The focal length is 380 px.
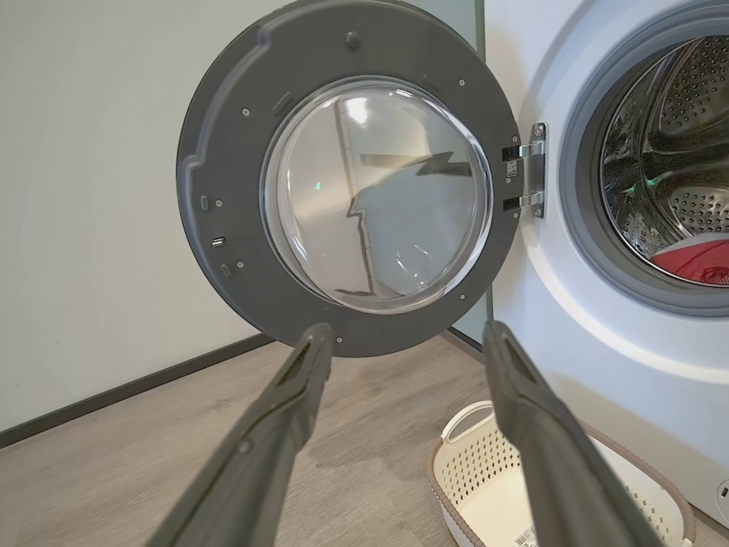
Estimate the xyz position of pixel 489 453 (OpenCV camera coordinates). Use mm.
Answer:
(208, 301, 596)

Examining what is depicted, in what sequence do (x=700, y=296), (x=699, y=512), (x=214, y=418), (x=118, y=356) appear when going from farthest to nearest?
(x=118, y=356)
(x=214, y=418)
(x=699, y=512)
(x=700, y=296)

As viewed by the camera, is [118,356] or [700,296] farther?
[118,356]

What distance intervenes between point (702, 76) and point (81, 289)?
141.5 centimetres

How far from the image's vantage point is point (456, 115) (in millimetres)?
466

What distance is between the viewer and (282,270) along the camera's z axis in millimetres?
490

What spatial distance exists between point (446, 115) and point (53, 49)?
893 millimetres

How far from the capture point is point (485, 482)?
60.3 cm

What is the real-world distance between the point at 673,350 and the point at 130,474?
105.3cm

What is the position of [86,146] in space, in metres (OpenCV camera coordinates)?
(-0.639, -0.294, 0.899)

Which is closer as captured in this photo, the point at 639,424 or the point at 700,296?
the point at 700,296

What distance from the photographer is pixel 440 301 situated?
23.07 inches

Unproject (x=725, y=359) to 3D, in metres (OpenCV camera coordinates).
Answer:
(0.441, 0.106, 0.396)

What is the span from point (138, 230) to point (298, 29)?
0.81 m

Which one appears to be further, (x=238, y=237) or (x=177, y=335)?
(x=177, y=335)

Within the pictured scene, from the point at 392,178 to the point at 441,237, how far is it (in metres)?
0.12

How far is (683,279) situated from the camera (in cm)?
48.0

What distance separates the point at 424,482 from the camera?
0.66m

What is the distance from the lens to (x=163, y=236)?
1032mm

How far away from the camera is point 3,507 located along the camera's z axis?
81.6cm

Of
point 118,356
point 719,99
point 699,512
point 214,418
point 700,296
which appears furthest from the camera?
point 118,356

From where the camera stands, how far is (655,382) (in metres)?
0.47

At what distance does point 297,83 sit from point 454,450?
1.771 feet
